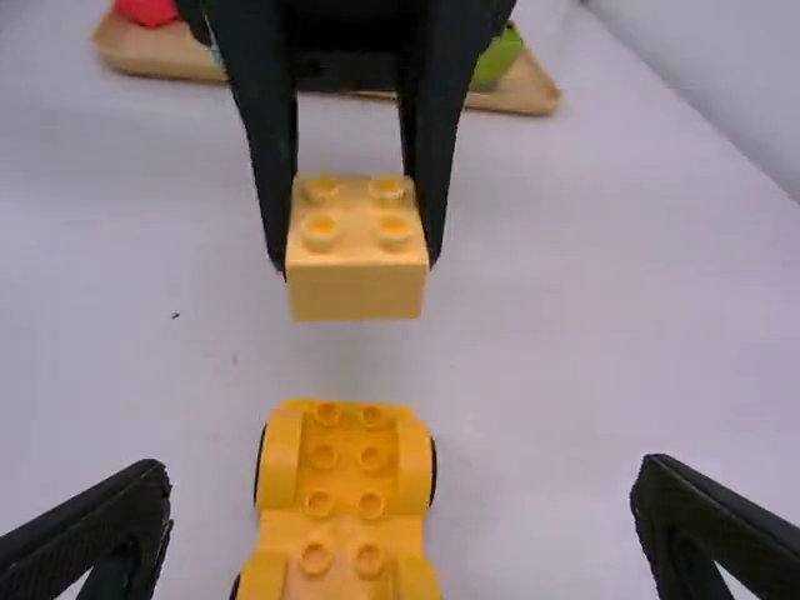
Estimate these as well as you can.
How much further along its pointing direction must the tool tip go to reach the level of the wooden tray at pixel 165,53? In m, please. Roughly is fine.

0.36 m.

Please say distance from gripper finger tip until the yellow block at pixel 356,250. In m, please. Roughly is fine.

0.05 m.

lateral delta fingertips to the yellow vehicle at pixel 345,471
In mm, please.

20 mm left.

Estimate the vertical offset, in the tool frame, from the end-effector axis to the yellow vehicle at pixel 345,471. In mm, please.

48 mm down.

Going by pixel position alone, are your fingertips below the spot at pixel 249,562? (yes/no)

No.

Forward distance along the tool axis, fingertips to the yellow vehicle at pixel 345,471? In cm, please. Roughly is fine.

5 cm.

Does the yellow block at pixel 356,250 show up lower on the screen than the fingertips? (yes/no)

No.

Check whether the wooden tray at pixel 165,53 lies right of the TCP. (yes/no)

No.

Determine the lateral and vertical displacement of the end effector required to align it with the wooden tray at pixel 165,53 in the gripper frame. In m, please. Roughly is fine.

0.19 m left, 0.09 m up.

